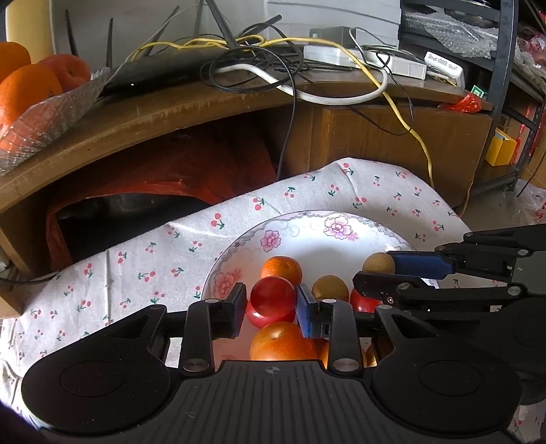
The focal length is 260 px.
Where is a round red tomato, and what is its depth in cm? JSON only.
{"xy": [273, 293], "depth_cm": 13.7}
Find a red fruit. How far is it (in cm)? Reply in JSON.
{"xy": [260, 321], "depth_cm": 14.5}
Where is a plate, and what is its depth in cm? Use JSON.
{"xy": [328, 242], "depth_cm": 22.3}
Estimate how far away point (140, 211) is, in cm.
30.3
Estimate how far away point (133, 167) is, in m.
0.27
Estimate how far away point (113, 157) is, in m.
0.28
